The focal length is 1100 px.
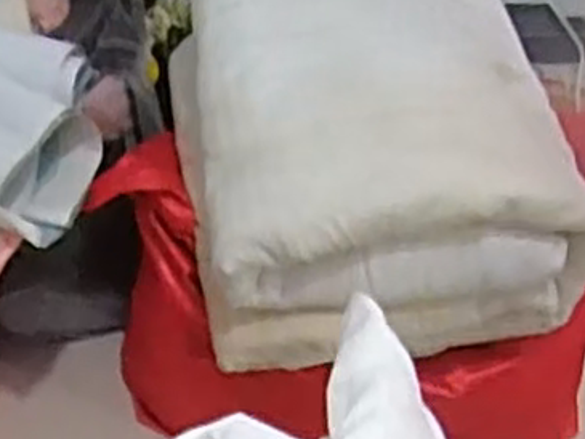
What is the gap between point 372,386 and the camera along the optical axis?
1.397ft

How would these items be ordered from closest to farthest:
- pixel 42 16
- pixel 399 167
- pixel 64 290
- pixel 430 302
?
pixel 399 167
pixel 430 302
pixel 42 16
pixel 64 290

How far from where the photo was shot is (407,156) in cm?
104.0

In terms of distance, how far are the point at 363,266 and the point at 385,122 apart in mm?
141

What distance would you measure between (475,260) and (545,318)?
0.144 m

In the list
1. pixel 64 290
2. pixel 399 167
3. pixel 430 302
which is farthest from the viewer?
pixel 64 290

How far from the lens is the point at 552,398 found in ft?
4.577

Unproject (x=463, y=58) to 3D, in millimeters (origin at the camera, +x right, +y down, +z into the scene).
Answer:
(183, -173, 1193)

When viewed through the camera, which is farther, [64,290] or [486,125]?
[64,290]

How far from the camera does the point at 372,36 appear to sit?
1108 millimetres

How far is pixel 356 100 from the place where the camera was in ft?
3.501

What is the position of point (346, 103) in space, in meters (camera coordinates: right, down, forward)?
(0.052, -0.112, 1.064)

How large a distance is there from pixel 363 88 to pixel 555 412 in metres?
0.576

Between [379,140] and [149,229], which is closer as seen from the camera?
[379,140]

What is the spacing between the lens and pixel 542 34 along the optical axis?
160.2cm

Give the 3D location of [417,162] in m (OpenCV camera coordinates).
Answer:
(0.117, -0.053, 1.041)

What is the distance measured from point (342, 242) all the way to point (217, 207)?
0.418 ft

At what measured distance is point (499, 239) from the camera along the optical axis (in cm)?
109.0

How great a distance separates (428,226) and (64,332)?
2.047ft

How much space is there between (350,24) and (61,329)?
24.45 inches

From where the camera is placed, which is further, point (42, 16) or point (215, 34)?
point (42, 16)

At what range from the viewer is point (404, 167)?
1.036 meters

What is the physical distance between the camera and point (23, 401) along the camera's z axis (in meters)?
1.429
